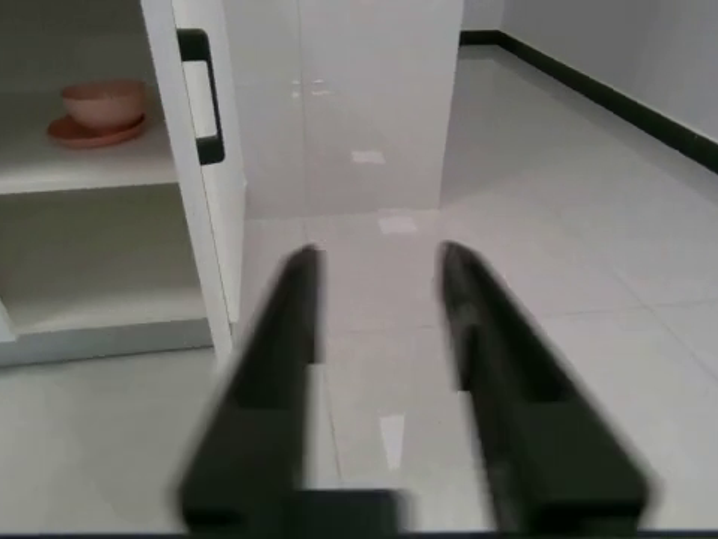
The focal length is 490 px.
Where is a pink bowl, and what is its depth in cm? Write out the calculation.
Position in the image: (102, 104)
Endpoints: (67, 109), (143, 102)
Span in pixels = √((143 − 67)² + (109 − 102)²) = 76 px
True span ≈ 12.6 cm
Distance = focal length × true span / span in pixels = 490 × 12.6 / 76 = 81.2 cm
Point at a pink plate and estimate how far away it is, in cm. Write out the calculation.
Position in the image: (69, 134)
Endpoints: (48, 131), (141, 131)
Span in pixels = 141 − 48 = 93 px
True span ≈ 16.8 cm
Distance = focal length × true span / span in pixels = 490 × 16.8 / 93 = 88.5 cm
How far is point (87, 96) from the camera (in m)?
0.906
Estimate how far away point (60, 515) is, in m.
0.753
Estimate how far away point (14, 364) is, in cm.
99.0
